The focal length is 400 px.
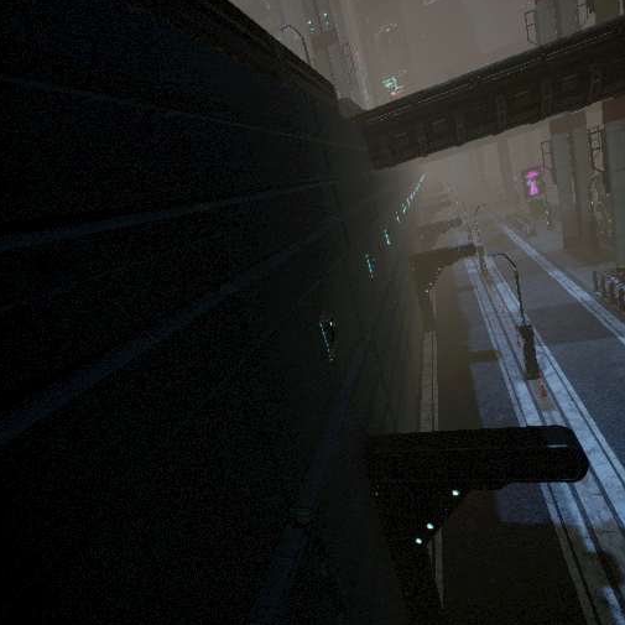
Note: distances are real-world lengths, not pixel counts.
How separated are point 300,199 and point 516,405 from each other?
530 inches

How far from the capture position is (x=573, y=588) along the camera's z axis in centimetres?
927

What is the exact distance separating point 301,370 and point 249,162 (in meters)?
3.15

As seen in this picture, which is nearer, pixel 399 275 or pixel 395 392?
pixel 395 392

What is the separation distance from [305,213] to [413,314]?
1512 centimetres

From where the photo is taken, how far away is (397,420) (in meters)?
11.8

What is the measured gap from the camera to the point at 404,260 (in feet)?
69.9

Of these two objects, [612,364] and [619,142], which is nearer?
[612,364]

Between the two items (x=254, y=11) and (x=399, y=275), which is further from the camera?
(x=254, y=11)

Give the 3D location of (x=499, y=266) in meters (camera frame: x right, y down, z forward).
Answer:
(15.78, -3.88, 34.57)

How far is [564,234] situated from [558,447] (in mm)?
32238

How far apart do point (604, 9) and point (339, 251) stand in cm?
2210

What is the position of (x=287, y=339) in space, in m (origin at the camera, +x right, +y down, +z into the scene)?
(-0.38, 0.41, 5.95)

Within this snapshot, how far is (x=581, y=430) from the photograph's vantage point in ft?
45.6

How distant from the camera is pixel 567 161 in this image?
31.3 m

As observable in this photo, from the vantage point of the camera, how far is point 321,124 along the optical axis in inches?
370

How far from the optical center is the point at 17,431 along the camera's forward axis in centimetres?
200

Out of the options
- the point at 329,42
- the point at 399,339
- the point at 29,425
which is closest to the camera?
the point at 29,425

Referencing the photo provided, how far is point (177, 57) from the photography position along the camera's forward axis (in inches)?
159

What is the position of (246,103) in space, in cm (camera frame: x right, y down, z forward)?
(-93, -295, 552)

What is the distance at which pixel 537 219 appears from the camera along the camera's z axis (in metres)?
48.5

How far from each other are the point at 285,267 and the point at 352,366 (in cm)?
406

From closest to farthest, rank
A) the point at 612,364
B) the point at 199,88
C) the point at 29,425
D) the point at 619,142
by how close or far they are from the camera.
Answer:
the point at 29,425, the point at 199,88, the point at 612,364, the point at 619,142
